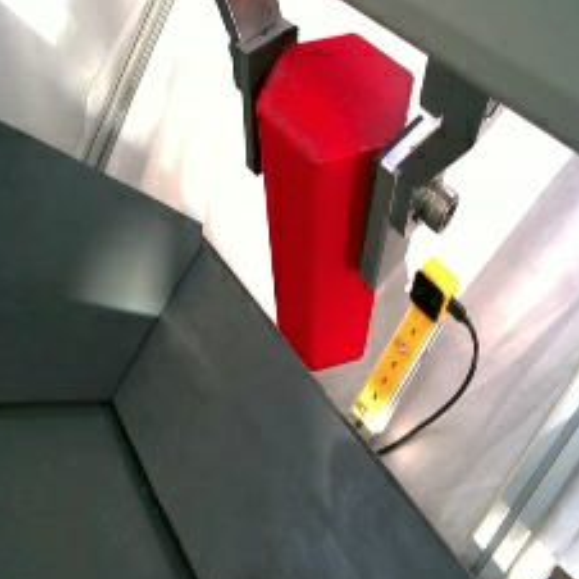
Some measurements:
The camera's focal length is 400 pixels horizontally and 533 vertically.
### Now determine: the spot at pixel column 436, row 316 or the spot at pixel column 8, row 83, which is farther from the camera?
That would be the spot at pixel column 8, row 83.

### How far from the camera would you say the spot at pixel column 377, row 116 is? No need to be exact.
5 in, roughly.

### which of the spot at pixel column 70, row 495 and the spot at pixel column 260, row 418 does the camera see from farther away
I think the spot at pixel column 260, row 418.

